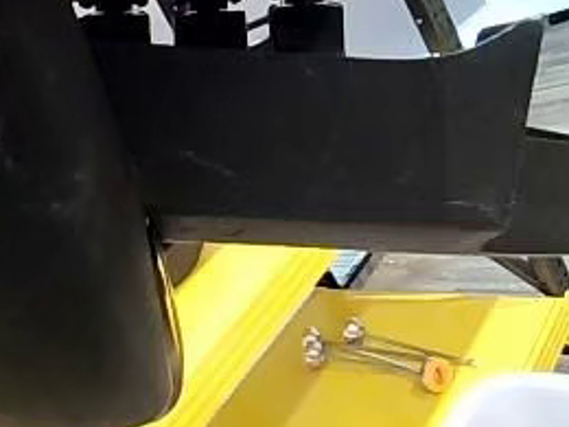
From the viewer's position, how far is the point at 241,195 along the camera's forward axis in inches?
3.29

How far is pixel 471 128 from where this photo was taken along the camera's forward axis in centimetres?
9.3

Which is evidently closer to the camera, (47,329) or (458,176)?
(47,329)

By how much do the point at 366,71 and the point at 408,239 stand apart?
2.3 cm

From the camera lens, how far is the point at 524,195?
0.344 feet

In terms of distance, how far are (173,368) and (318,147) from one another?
0.036 m

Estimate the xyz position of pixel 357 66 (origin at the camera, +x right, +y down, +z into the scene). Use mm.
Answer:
(9, -19, 89)

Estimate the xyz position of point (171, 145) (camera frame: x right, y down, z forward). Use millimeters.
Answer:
(-14, -8, 81)

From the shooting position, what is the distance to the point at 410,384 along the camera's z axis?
3.375ft

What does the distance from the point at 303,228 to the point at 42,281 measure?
0.035m

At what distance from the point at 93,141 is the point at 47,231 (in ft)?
0.033

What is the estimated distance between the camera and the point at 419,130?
0.299 ft

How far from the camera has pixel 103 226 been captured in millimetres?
69

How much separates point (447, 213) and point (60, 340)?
0.051 metres

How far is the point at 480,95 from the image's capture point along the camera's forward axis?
0.308ft

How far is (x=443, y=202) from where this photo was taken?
0.092m

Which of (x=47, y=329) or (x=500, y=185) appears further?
(x=500, y=185)

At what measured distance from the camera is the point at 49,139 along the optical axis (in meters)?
0.059

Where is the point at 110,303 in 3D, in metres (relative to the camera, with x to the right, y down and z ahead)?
(-0.020, 0.010, 0.074)
